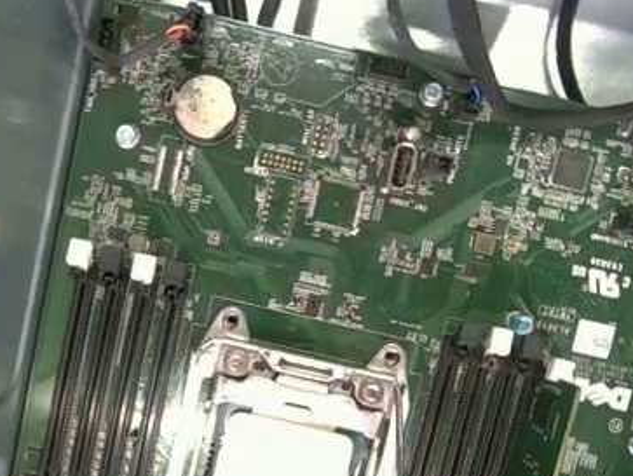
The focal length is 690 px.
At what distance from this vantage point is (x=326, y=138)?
23.6 cm

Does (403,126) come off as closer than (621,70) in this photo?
Yes

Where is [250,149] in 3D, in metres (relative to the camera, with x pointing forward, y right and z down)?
(0.235, -0.022, -0.029)

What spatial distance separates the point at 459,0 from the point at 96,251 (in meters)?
0.132

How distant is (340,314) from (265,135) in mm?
65

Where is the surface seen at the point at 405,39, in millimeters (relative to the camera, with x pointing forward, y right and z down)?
(251, 31, -69)

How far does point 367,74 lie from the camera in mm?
237

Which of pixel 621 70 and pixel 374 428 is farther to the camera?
pixel 621 70

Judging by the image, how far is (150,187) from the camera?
0.764 ft

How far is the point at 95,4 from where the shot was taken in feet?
0.743

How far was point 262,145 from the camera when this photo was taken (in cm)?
23.5

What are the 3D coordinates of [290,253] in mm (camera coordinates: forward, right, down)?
(235, -9, 6)

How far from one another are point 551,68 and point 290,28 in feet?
0.305

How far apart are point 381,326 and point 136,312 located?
8.3 centimetres

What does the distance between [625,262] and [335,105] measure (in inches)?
4.44

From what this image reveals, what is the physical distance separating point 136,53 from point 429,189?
10.4 cm

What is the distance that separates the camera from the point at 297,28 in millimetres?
251

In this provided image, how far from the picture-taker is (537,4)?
0.254 meters

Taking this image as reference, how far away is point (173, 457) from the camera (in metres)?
0.231

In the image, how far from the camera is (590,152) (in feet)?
0.791
